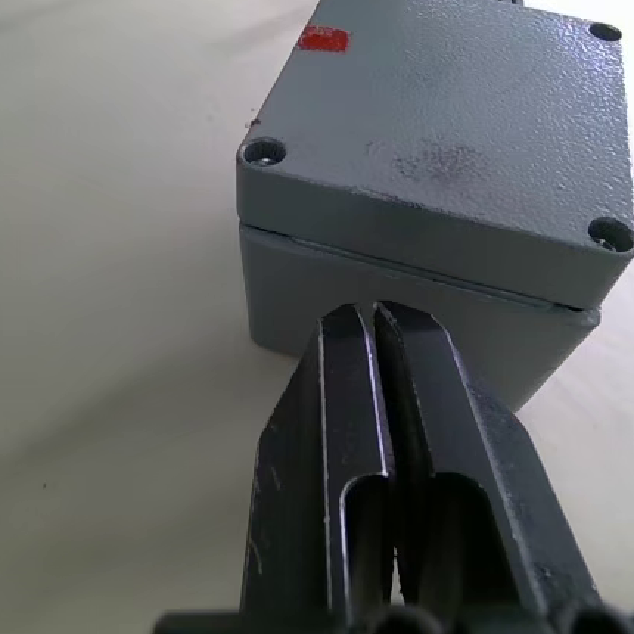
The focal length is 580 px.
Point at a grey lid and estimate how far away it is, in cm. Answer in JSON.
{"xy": [454, 146], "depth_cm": 10.3}
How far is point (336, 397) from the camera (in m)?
0.071
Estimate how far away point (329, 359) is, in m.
0.083
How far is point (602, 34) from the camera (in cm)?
13.0
